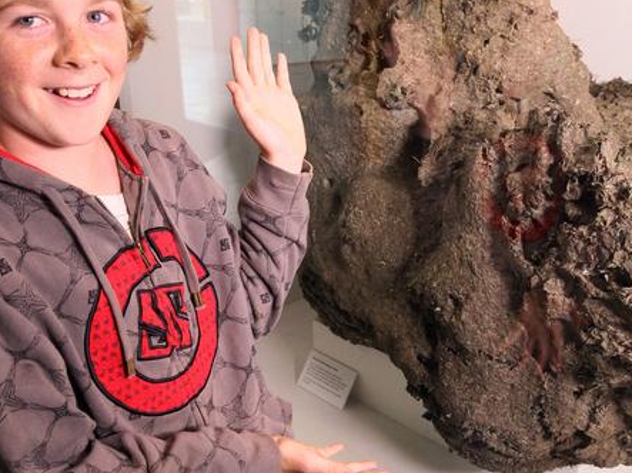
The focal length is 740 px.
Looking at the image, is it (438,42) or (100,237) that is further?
(438,42)

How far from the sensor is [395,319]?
1.33 metres

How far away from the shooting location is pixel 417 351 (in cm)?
128

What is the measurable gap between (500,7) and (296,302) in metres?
0.93

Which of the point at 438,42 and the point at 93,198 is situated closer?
the point at 93,198

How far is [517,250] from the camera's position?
1.02 m

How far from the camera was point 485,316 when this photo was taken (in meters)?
1.09

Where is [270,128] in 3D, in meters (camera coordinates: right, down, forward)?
(-0.06, -0.13, 0.92)

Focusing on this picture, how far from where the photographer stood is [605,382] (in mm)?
1029

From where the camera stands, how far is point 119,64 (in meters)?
0.80

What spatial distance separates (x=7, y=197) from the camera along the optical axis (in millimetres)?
764

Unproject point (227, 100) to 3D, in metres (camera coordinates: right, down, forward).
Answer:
(-0.20, -0.31, 1.72)

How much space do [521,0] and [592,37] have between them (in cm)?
25

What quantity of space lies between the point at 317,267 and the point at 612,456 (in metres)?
0.64

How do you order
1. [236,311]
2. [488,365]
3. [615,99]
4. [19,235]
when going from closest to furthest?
[19,235]
[236,311]
[488,365]
[615,99]

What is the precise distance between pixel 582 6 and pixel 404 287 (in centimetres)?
63

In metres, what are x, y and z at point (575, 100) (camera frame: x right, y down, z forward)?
(0.43, -0.23, 1.21)

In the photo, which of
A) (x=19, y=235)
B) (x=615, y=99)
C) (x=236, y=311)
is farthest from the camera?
(x=615, y=99)

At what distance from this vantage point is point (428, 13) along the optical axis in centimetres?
124

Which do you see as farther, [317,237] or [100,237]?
[317,237]

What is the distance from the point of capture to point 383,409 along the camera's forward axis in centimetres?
158

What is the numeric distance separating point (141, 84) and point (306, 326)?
707 mm

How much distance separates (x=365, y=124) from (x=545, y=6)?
365mm
